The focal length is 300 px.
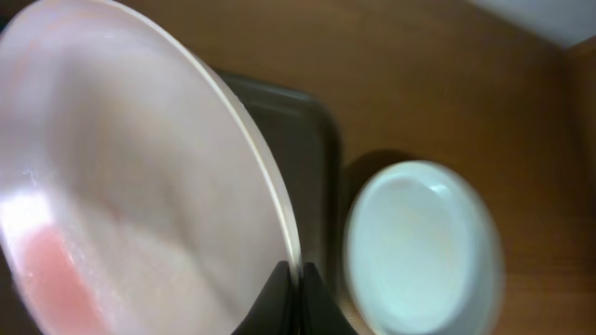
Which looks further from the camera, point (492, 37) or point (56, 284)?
point (492, 37)

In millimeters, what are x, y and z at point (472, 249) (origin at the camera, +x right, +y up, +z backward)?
(199, -94, -336)

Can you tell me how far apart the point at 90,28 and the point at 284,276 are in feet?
0.369

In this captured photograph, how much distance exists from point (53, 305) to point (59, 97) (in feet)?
0.365

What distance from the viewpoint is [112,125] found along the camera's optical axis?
12.6cm

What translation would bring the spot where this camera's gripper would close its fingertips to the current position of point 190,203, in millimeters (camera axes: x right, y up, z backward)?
(-42, 20, -27)

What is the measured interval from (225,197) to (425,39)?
1.388ft

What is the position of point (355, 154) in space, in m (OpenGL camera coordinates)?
(0.064, 0.012, -0.323)

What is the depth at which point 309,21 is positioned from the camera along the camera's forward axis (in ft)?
1.134

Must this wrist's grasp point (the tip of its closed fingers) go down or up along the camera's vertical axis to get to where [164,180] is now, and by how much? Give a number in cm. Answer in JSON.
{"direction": "up", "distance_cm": 2.9}

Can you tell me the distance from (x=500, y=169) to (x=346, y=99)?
0.846ft

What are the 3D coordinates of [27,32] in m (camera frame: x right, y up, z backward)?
(-0.108, 0.054, -0.120)

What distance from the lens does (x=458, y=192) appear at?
332 millimetres

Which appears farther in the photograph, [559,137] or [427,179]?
[559,137]

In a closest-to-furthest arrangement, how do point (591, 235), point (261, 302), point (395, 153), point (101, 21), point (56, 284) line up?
point (261, 302)
point (101, 21)
point (56, 284)
point (395, 153)
point (591, 235)

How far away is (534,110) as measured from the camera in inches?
19.71

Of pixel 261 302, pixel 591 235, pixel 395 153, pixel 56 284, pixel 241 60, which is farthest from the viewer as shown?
pixel 591 235

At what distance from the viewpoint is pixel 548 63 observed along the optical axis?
565 mm

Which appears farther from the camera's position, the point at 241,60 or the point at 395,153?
the point at 395,153

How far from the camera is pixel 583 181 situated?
507 millimetres

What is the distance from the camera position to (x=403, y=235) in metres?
0.314

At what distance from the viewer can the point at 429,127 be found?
1.254 ft

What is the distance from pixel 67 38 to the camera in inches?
4.56

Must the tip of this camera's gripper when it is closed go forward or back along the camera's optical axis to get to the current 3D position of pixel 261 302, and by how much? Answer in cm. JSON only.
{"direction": "back", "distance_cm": 2.8}

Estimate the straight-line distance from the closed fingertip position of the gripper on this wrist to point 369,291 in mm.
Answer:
210

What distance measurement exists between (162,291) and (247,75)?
0.692ft

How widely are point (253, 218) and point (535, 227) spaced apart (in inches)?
18.66
